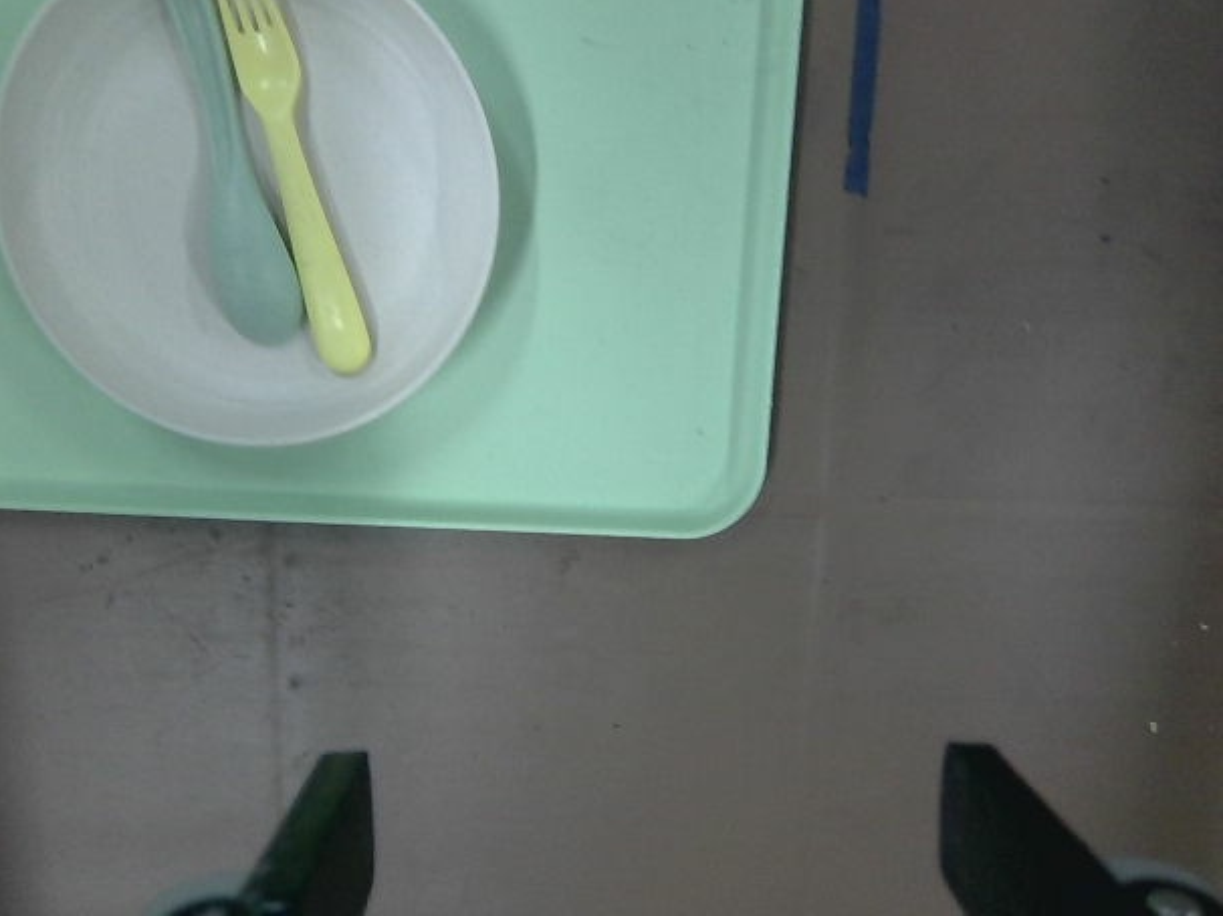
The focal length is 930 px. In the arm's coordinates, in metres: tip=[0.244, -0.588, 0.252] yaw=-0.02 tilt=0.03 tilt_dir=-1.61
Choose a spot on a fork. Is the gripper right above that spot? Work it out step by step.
Fork: pixel (257, 29)
Spot straight below the gripper: (611, 494)
Error right in the picture ≈ -0.136 m
Error up in the picture ≈ 0.191 m
Picture right, in the arm's axes = (cos(yaw), sin(yaw)) = (cos(-0.02), sin(-0.02)) = (1.000, -0.020)
Picture up, in the arm's axes = (-sin(yaw), cos(yaw)) = (0.020, 1.000)
Move = error right × picture right + error up × picture up = -0.136 × (1.000, -0.020) + 0.191 × (0.020, 1.000) = (-0.132, 0.194) m
Target = tip + move = (0.244, -0.588) + (-0.132, 0.194) = (0.112, -0.394) m
Distance to move = √((-0.132)² + 0.194²) = 0.235 m
Lined up (within 0.02 m)? 0.235 ≥ 0.02, so no
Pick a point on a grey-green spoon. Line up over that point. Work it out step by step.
Grey-green spoon: pixel (257, 281)
Spot straight below the gripper: (611, 494)
Error right in the picture ≈ -0.145 m
Error up in the picture ≈ 0.094 m
Picture right, in the arm's axes = (cos(yaw), sin(yaw)) = (cos(-0.02), sin(-0.02)) = (1.000, -0.020)
Picture up, in the arm's axes = (-sin(yaw), cos(yaw)) = (0.020, 1.000)
Move = error right × picture right + error up × picture up = -0.145 × (1.000, -0.020) + 0.094 × (0.020, 1.000) = (-0.143, 0.097) m
Target = tip + move = (0.244, -0.588) + (-0.143, 0.097) = (0.101, -0.491) m
Distance to move = √((-0.143)² + 0.097²) = 0.173 m
Lined up to begin with (within 0.02 m)? 0.173 ≥ 0.02, so no
